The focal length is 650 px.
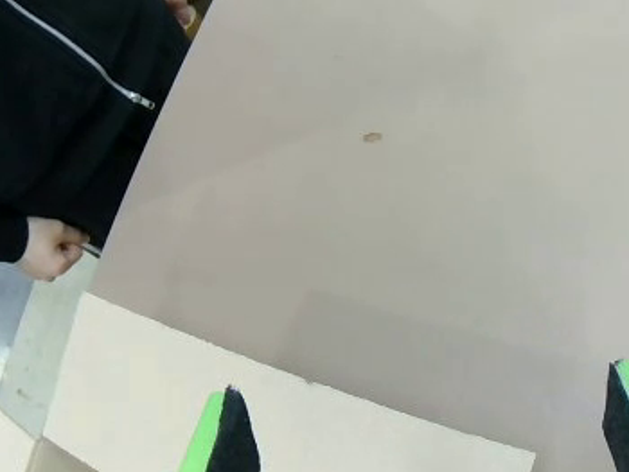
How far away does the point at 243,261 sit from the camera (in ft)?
1.874

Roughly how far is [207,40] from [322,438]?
46.1 cm

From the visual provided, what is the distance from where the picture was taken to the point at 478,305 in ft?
1.579

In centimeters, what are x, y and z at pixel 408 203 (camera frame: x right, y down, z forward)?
(7.7, -2.6, 52.9)

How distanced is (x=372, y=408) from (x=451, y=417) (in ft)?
0.389

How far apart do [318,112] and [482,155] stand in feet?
0.524

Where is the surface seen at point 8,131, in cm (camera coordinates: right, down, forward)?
(-32.0, -10.4, 61.9)

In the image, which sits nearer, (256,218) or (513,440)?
(513,440)

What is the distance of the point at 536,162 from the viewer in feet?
1.630

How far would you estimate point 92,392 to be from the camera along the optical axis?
1.491ft

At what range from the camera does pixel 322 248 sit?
1.791ft

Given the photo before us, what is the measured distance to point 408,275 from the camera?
1.673 ft

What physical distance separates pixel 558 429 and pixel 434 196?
0.690ft

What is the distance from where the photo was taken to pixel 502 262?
484 mm

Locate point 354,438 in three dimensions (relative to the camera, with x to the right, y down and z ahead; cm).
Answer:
(2.2, 12.0, 37.1)

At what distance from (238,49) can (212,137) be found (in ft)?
0.333

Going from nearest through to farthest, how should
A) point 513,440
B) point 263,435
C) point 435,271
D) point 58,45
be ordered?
point 263,435 → point 513,440 → point 435,271 → point 58,45

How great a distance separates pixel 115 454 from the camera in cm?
43.3

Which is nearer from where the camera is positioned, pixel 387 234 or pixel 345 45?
pixel 387 234

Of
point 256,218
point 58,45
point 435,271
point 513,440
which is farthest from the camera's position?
point 58,45

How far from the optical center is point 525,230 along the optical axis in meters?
0.484

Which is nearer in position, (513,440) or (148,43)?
(513,440)

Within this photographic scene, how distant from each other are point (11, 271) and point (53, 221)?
4.390 feet
